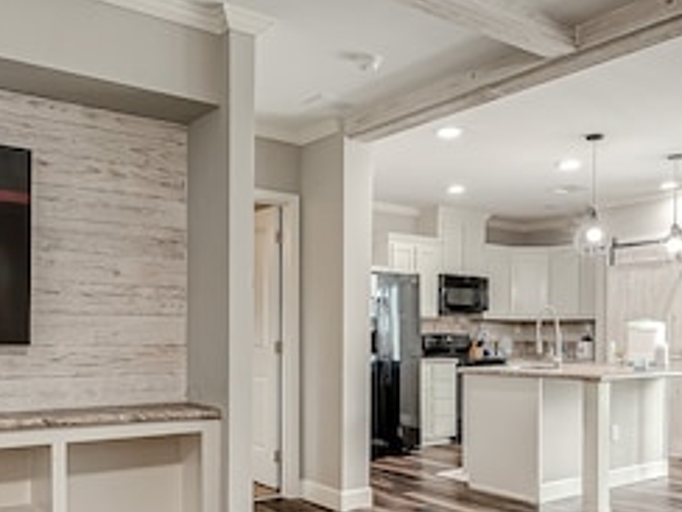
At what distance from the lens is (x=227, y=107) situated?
3.42 metres

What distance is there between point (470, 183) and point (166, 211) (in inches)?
152

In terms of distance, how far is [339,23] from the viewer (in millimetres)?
3612

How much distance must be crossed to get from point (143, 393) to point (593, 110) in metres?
3.23

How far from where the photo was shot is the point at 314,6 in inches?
135

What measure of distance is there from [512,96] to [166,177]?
2.07m

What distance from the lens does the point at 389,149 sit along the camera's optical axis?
18.6 feet

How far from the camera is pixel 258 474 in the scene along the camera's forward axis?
5.58 m

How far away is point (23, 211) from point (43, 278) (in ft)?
1.05

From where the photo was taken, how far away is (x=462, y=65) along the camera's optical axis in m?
4.18

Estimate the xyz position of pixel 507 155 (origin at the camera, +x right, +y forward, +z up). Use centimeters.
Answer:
(132, 581, 75)

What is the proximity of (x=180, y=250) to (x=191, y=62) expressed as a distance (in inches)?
35.2

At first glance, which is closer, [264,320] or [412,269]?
[264,320]

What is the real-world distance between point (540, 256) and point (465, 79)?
15.7 ft

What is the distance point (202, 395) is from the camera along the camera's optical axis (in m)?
3.40

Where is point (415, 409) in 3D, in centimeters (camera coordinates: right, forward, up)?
(74, 696, -156)

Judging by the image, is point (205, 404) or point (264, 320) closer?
point (205, 404)

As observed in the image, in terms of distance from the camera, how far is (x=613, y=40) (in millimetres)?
3491

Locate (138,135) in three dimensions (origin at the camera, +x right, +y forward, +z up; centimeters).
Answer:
(-99, 361, 56)

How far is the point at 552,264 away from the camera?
8.50 meters

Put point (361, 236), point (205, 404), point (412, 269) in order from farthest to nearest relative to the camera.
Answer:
point (412, 269), point (361, 236), point (205, 404)

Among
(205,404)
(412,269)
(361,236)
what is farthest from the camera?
(412,269)
